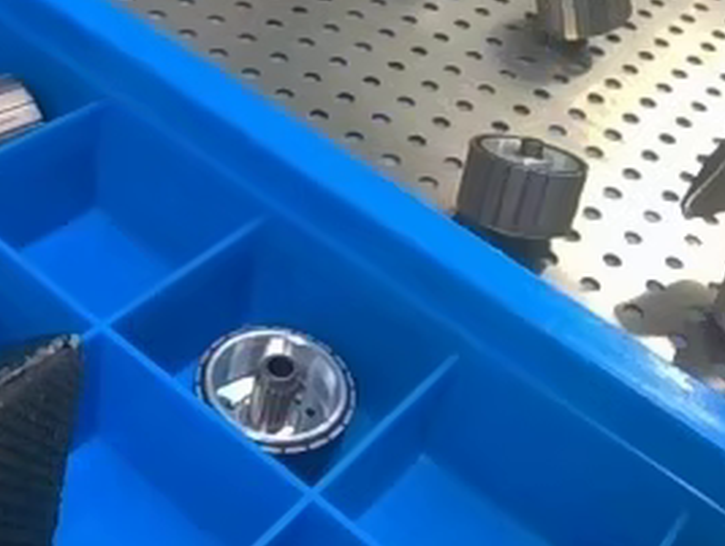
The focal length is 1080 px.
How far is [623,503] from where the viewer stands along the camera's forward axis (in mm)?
221

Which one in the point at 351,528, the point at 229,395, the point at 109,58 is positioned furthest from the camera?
the point at 109,58

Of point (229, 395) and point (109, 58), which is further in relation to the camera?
point (109, 58)

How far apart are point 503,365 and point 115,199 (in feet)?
0.378

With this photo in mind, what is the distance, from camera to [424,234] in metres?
0.229

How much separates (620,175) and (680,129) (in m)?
0.044

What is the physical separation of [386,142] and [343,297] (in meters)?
0.115

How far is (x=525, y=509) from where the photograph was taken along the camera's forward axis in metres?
0.237

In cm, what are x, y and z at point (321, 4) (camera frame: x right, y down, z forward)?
(-1.5, -10.2, 40.1)

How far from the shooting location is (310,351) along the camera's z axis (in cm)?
23.6

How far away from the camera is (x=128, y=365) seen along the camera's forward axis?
8.45 inches

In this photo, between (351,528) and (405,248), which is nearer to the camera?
(351,528)

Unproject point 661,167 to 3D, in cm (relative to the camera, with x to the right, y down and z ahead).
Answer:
(10.3, -3.6, 36.9)

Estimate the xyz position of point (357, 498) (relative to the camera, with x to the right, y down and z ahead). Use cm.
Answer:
(-0.1, 4.8, 22.3)

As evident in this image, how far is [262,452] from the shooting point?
0.203m

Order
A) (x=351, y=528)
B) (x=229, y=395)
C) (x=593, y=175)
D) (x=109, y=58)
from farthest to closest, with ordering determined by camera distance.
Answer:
(x=593, y=175) → (x=109, y=58) → (x=229, y=395) → (x=351, y=528)

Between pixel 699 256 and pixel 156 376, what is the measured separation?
0.196 m

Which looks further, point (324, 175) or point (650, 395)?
point (324, 175)

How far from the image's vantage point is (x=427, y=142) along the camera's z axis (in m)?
0.351

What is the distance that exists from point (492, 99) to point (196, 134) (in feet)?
0.507

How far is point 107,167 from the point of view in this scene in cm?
27.4

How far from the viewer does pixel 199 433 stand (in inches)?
8.27

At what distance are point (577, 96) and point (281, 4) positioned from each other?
11.5cm
